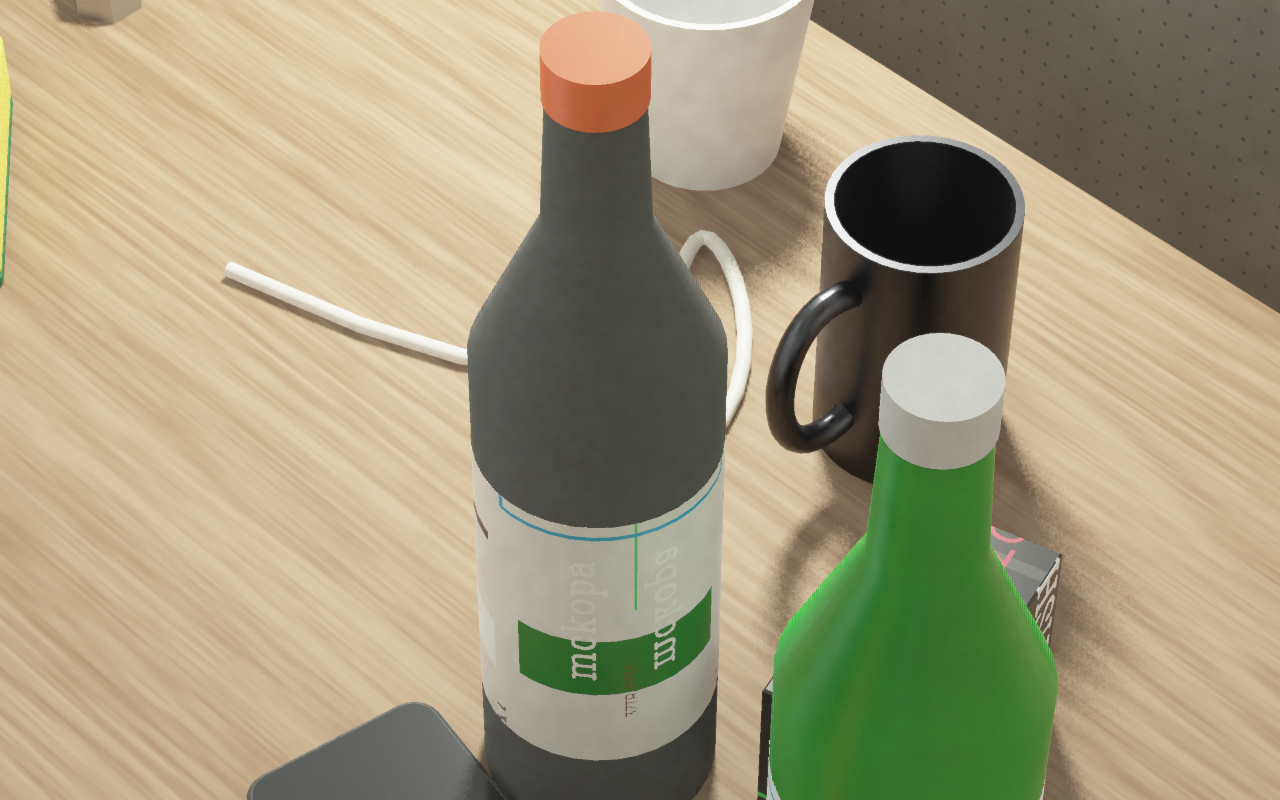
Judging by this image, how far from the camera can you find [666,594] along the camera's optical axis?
1.055 m

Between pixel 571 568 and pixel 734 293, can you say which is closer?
pixel 571 568

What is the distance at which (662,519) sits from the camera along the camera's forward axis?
3.375 ft

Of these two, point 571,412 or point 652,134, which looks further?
point 652,134

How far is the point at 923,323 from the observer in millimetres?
1176

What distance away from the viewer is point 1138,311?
4.257 feet

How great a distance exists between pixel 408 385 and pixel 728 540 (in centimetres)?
13.6

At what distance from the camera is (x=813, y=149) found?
1357 millimetres

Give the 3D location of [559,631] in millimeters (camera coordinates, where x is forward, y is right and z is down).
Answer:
(1061, -24, 70)

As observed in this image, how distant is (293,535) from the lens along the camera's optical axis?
122.1 centimetres

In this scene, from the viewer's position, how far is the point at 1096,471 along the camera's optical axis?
124.3cm

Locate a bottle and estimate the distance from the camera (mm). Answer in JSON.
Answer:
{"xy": [919, 616], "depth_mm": 895}

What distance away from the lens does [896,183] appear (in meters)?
1.216

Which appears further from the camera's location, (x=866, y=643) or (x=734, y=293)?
(x=734, y=293)

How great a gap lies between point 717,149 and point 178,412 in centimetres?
22.6

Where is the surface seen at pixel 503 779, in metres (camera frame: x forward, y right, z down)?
(1.138, -0.044, 0.123)

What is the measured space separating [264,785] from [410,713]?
55mm

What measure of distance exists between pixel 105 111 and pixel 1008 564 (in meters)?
0.444
